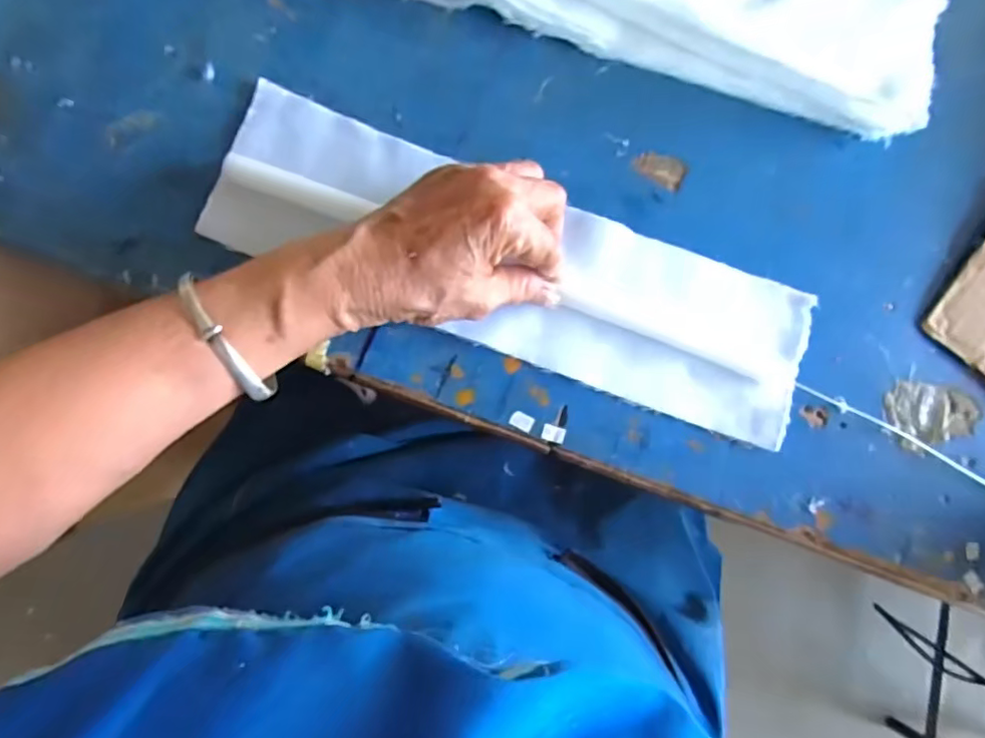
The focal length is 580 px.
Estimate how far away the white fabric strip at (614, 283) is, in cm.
32.1
